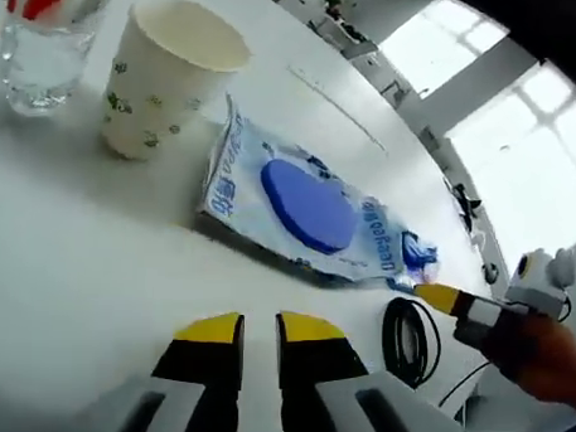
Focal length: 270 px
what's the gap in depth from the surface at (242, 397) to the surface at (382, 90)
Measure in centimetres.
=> Approximately 325.4 centimetres
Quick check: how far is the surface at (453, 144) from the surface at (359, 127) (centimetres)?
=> Approximately 278.5 centimetres
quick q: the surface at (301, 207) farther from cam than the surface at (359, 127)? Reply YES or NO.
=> NO
